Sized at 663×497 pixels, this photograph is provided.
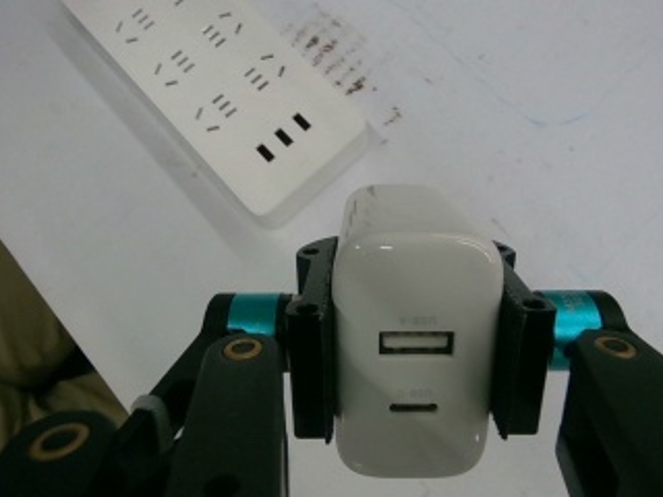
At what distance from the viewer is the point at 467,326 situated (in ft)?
0.26

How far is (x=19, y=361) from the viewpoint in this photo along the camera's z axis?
0.46 meters

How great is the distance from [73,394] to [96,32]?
1.026ft

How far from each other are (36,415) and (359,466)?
1.466ft

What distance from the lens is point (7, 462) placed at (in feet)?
0.17

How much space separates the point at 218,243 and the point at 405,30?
0.621ft

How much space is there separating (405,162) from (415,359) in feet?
0.72

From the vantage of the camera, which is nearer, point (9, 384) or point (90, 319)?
point (90, 319)

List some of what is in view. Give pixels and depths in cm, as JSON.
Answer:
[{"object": "white USB charger block", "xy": [415, 319], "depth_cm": 7.9}, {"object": "strip", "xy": [216, 98], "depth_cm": 27.4}]

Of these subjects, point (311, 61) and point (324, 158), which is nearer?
point (324, 158)

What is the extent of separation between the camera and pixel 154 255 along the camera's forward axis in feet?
0.94

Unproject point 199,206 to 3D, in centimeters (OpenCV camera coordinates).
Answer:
(-8.3, -2.7, 29.2)

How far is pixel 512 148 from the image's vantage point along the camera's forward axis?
0.28m

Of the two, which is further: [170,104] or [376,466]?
[170,104]

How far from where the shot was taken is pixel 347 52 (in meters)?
0.30

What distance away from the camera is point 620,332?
7.2 centimetres

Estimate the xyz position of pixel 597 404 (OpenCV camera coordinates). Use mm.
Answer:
(36, 21, 59)

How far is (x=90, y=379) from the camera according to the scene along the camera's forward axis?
42.8cm
